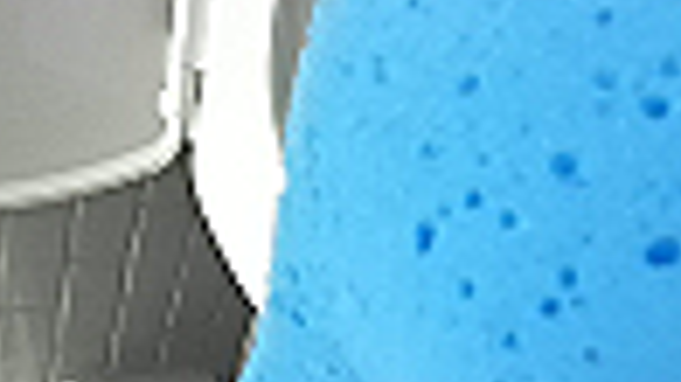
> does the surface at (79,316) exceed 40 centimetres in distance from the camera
yes
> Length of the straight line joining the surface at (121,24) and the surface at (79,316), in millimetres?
591 millimetres
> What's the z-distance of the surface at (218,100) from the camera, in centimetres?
42.5 centimetres
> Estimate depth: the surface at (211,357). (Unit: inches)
42.8 inches
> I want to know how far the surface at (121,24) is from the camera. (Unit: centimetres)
42.7 centimetres
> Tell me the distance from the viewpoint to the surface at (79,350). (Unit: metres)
0.921 metres
